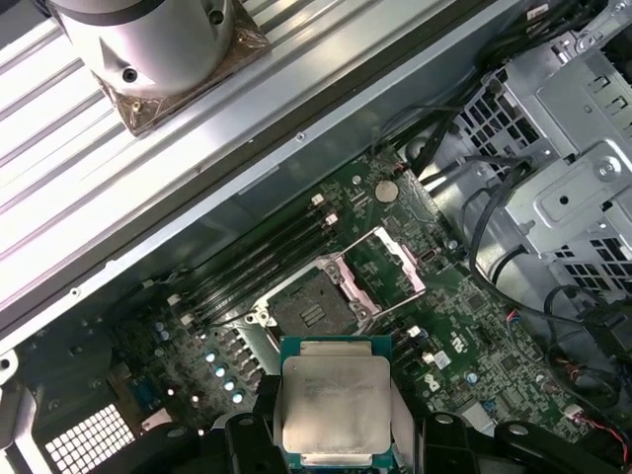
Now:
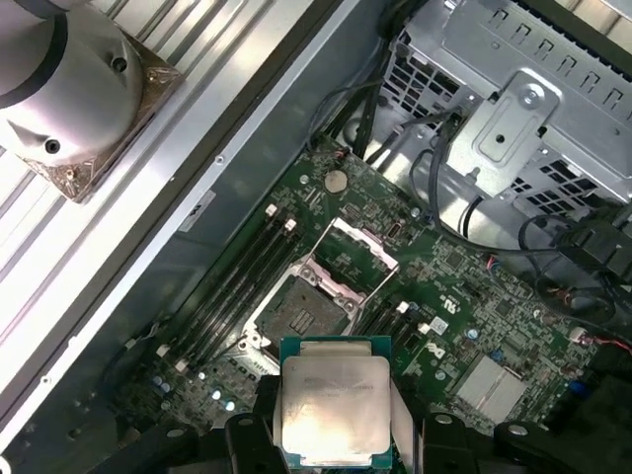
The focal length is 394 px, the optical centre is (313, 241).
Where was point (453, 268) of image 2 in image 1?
[473, 309]
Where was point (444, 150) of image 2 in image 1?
[506, 194]
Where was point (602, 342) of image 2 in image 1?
[596, 426]
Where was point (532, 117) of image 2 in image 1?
[602, 189]
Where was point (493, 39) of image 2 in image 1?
[587, 103]
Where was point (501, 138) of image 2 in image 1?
[564, 200]
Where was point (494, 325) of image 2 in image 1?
[494, 376]
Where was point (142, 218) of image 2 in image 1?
[211, 170]
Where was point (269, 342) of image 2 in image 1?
[275, 323]
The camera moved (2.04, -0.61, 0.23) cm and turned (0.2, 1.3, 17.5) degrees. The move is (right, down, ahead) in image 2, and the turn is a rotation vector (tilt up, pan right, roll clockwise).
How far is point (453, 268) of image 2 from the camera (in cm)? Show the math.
Match in image 1: (473, 309)
Lens distortion: small
With the camera's turn undone = (473, 309) rotated by (-0.2, -1.3, -17.5) degrees = (476, 260)
Parallax in x = 476 − 453 = 23 px
Pixels from centre = 476 − 313 = 163 px
Depth = (focal length × move right − pixels from centre × move ahead) ÷ parallax = (394 × 2.04 − 163 × 0.23) ÷ 23 = (803.76 − 37.49) ÷ 23 = 766.27 ÷ 23 = 33.3 cm
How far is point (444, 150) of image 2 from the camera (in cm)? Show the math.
Match in image 1: (506, 194)
Lens distortion: small
With the camera's turn undone = (506, 194) rotated by (-0.2, -1.3, -17.5) degrees = (473, 142)
Parallax in x = 473 − 444 = 29 px
Pixels from centre = 473 − 313 = 160 px
Depth = (focal length × move right − pixels from centre × move ahead) ÷ parallax = (394 × 2.04 − 160 × 0.23) ÷ 29 = (803.76 − 36.8) ÷ 29 = 766.96 ÷ 29 = 26.4 cm
